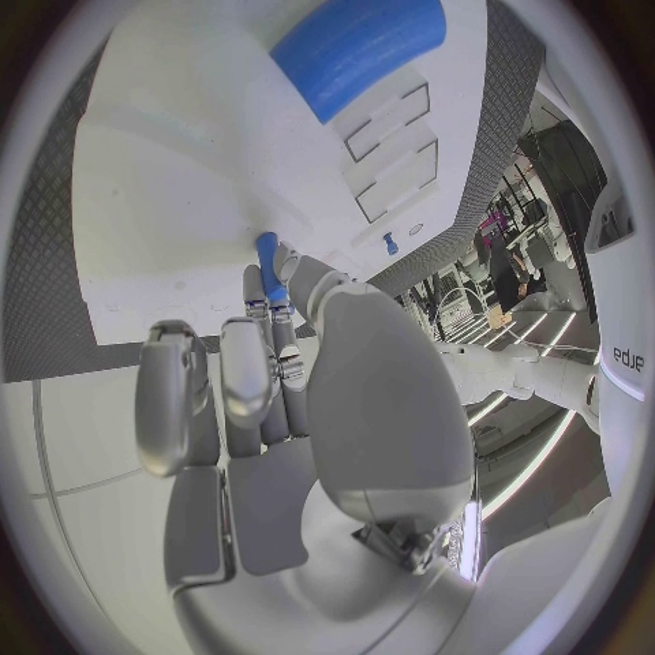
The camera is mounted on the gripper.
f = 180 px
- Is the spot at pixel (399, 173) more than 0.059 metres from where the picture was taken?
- Yes
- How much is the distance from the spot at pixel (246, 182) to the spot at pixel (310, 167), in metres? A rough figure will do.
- Roughly 0.04 metres in a straight line.
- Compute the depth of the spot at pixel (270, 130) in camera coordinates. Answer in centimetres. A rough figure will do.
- Approximately 7 centimetres.
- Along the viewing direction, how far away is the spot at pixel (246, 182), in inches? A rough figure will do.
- 4 inches from the camera.
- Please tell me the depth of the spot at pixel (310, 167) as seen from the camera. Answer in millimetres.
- The spot at pixel (310, 167) sits about 101 millimetres away.
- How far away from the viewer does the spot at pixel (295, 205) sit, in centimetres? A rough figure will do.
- Maybe 13 centimetres.
